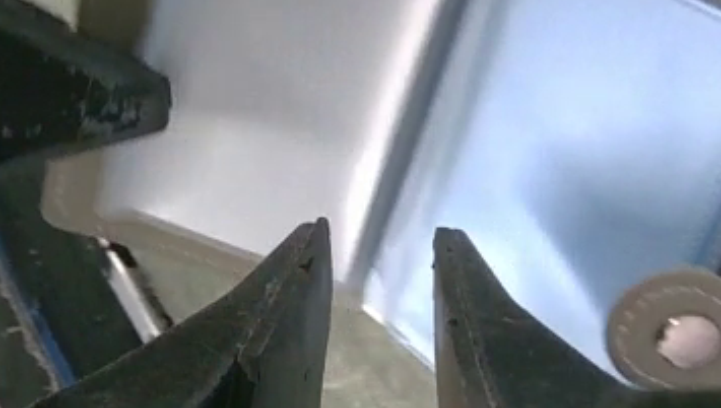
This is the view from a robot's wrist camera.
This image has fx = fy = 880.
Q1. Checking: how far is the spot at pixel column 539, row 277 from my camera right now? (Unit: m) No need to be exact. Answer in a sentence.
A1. The photo places the spot at pixel column 539, row 277 at a depth of 0.17 m.

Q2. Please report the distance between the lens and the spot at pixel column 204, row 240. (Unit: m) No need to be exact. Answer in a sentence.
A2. Seen from the camera, the spot at pixel column 204, row 240 lies at a depth of 0.20 m.

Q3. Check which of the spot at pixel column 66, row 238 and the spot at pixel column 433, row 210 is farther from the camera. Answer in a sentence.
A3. Between the spot at pixel column 66, row 238 and the spot at pixel column 433, row 210, the one lying at greater depth is the spot at pixel column 66, row 238.

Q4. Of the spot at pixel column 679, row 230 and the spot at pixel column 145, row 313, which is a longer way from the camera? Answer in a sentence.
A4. Comparing how far the spot at pixel column 679, row 230 and the spot at pixel column 145, row 313 are from the camera, the farther is the spot at pixel column 145, row 313.

